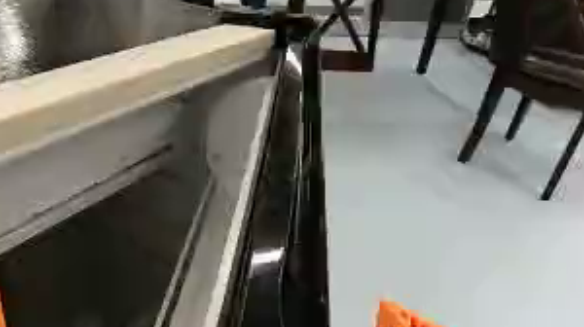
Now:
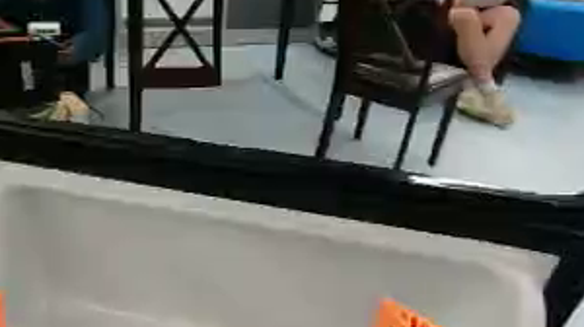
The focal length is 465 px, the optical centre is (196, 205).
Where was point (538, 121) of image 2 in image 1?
out of view
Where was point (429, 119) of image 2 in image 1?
out of view
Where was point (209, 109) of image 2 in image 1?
[348, 97]
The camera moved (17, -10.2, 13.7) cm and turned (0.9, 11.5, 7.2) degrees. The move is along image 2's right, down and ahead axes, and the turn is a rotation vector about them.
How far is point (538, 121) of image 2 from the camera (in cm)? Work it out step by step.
Match in image 1: out of view, so can't triangulate
Depth by eye ≈ 272.5 cm
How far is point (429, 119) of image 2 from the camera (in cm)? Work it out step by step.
Match in image 1: out of view, so can't triangulate
Depth by eye ≈ 255.6 cm
